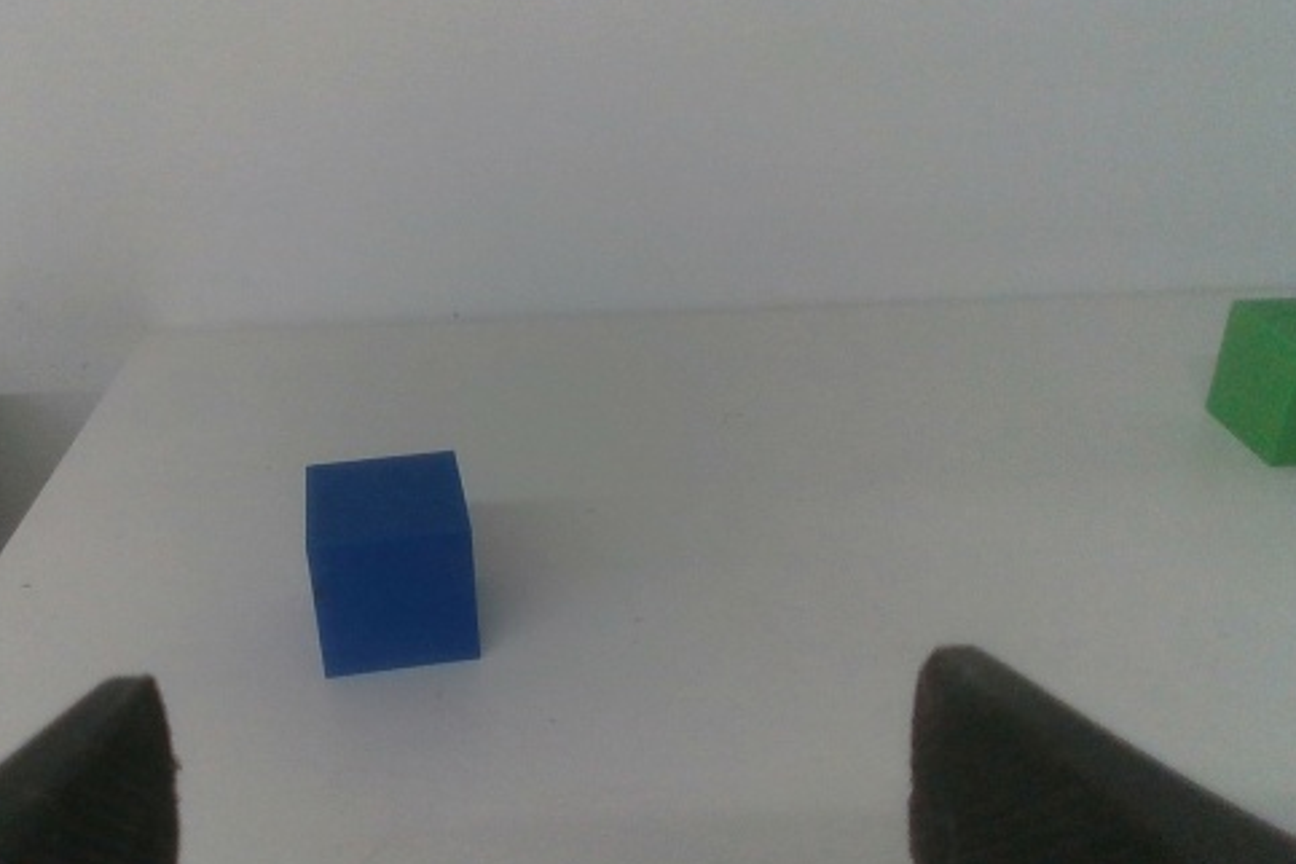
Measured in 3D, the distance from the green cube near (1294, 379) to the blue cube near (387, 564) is 34.7 centimeters.
